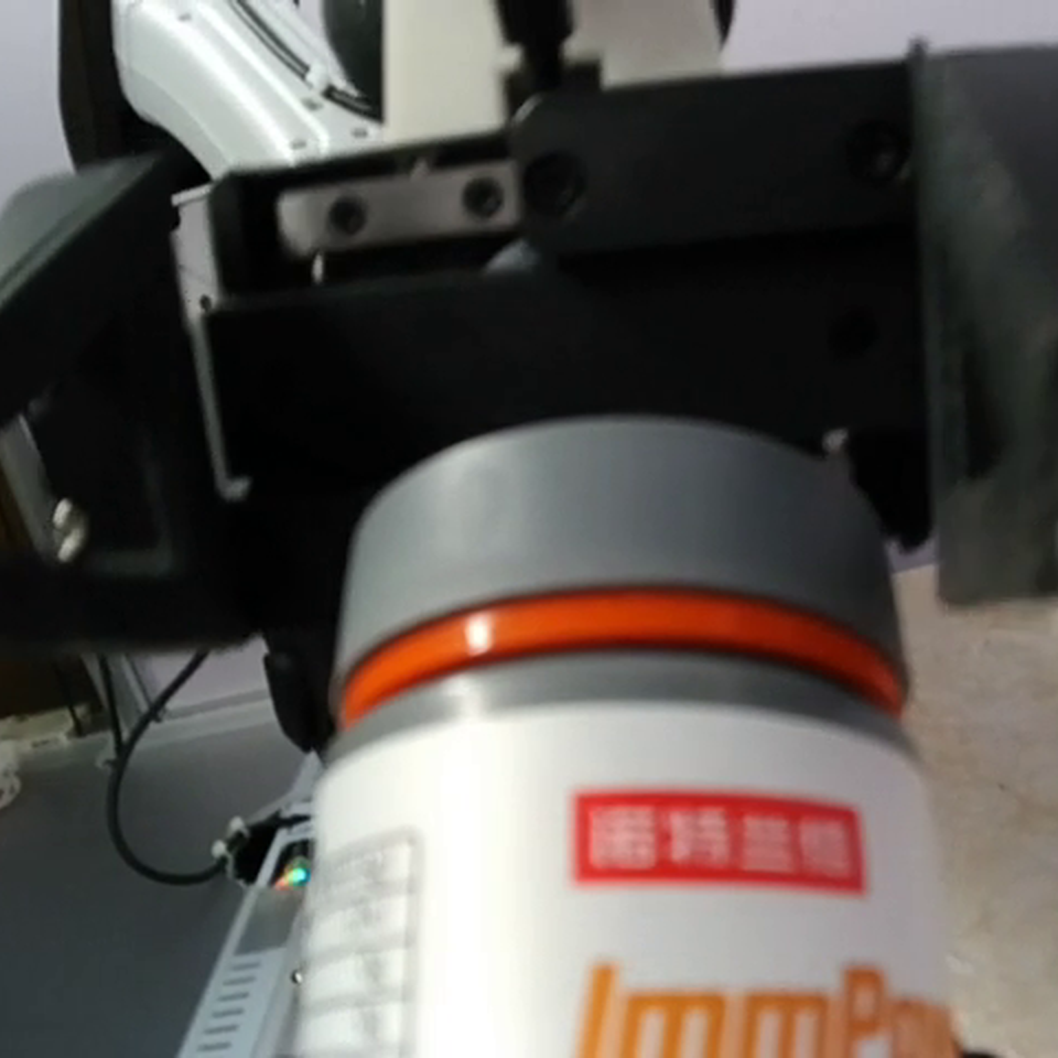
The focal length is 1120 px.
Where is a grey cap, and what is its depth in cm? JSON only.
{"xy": [576, 505], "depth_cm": 8.2}
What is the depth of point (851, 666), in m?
0.082
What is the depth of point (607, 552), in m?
0.079
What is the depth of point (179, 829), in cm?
65.4
